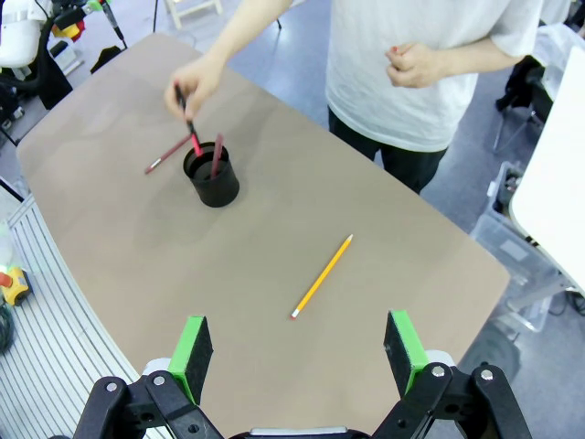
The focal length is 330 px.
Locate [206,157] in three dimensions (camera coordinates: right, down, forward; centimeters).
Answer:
(-15.9, -12.6, 58.3)

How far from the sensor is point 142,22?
8.222 ft

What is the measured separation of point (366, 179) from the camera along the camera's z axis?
633 millimetres

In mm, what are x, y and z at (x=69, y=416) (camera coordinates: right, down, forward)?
(-546, 462, 579)

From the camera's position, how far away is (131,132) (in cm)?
71.8

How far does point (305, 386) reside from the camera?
0.488 metres

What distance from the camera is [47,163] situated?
2.299 ft

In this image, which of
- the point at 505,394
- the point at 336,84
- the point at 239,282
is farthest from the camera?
the point at 336,84

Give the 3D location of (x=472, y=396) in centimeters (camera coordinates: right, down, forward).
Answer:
(5.6, 5.3, 8.3)

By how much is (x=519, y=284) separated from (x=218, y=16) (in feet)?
9.700

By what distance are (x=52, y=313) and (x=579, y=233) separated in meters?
1.310

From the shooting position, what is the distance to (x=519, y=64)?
59.69 inches

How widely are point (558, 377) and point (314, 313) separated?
1.660 meters

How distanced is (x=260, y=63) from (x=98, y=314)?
205.5cm

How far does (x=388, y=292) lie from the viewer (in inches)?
21.40

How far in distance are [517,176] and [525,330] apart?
0.786 meters

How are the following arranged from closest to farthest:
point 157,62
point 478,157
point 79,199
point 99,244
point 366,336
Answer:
point 366,336
point 99,244
point 79,199
point 157,62
point 478,157

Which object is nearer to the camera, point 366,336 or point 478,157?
point 366,336

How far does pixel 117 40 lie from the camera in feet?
7.950

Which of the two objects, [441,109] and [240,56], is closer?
[441,109]

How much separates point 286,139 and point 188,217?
25.7 centimetres

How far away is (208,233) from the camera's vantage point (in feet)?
1.974

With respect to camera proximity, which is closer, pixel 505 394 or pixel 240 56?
pixel 505 394
